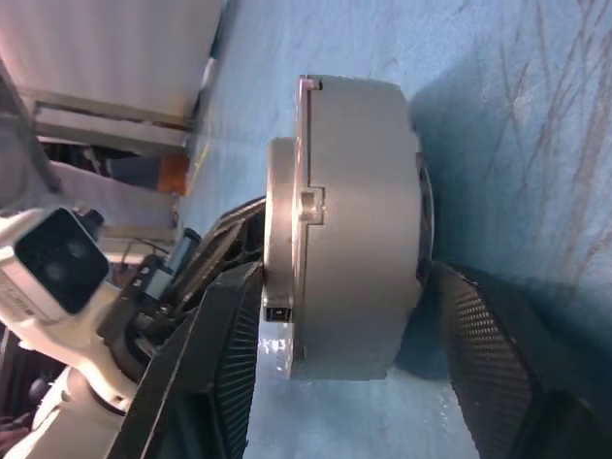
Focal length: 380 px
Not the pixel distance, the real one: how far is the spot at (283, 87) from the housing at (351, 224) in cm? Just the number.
21.1
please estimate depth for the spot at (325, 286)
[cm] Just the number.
8.9
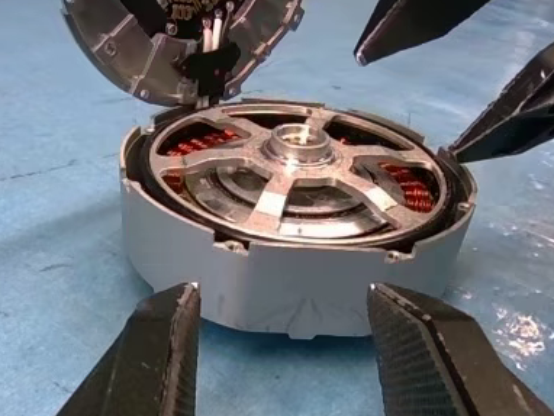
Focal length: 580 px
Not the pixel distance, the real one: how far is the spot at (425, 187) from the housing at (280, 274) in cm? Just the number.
5.1
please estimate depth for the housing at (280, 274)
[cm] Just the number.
12.1
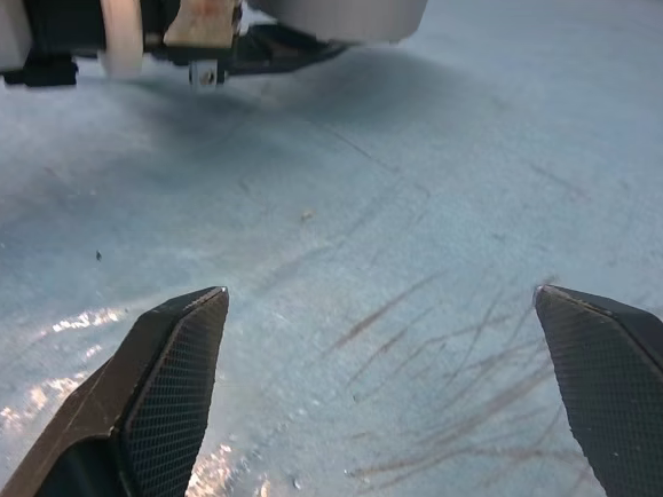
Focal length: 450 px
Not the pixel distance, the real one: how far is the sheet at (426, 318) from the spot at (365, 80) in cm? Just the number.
15.0
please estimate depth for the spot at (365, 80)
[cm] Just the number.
24.3
